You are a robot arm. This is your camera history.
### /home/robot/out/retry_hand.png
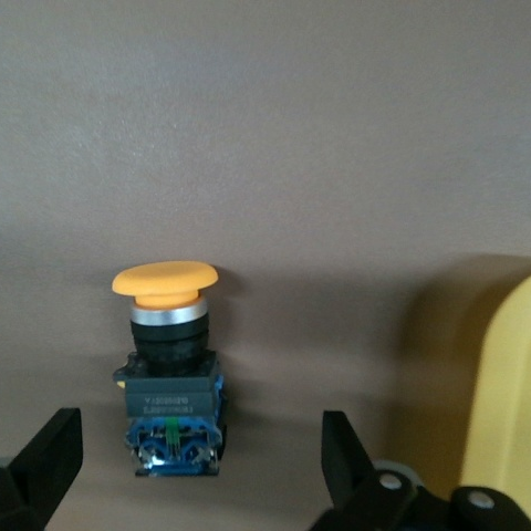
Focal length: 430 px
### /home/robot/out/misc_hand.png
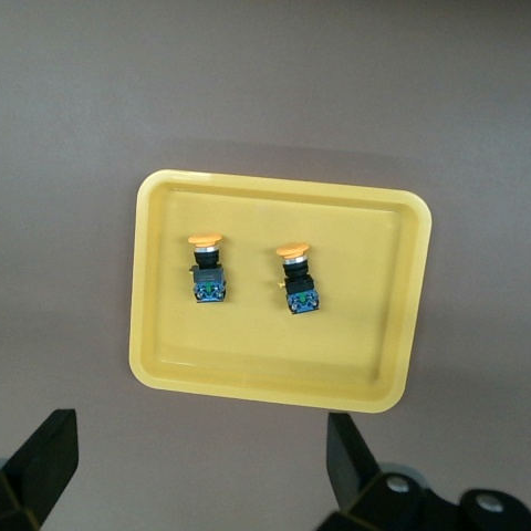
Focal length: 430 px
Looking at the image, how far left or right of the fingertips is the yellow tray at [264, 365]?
5.2 cm to the right
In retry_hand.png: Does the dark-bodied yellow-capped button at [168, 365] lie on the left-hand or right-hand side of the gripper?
Left
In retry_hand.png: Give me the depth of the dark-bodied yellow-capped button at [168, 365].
15.6 cm
